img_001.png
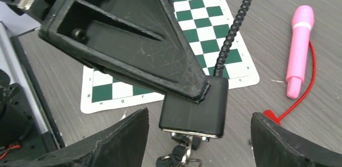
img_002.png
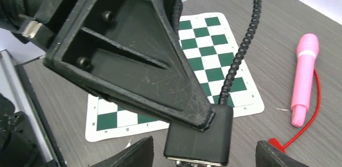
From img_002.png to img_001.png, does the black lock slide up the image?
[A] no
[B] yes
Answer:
[B]
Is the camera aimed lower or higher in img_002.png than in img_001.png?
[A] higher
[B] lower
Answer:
[A]
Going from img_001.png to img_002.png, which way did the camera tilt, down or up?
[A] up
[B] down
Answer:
[A]
